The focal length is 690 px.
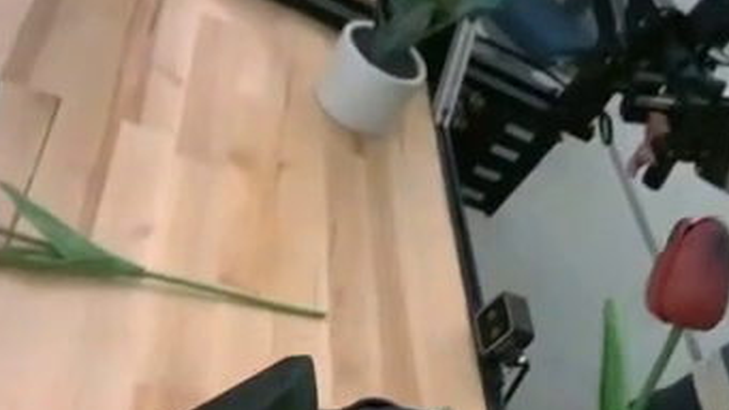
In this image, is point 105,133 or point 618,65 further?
point 618,65

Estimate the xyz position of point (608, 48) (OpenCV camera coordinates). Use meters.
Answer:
(0.311, -0.200, 0.862)

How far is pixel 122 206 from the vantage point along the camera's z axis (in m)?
0.536

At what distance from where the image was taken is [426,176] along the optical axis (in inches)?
29.04

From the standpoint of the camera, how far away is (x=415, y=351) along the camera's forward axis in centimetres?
57.4

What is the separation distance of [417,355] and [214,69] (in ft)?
1.084

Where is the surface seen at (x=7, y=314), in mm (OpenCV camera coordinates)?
(-212, 68, 445)

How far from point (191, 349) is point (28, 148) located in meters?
0.187

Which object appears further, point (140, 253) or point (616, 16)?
point (616, 16)

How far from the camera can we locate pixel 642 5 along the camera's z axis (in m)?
0.802

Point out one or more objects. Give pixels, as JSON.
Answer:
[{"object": "maroon tulip", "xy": [691, 276]}]

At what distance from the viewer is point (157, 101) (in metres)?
0.623

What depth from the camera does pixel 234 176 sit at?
60.7cm

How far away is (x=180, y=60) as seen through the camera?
66.9 cm

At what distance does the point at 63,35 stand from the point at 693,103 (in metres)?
0.604

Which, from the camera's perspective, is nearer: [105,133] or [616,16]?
[105,133]

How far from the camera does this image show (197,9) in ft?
2.403

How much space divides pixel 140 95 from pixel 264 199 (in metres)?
0.134
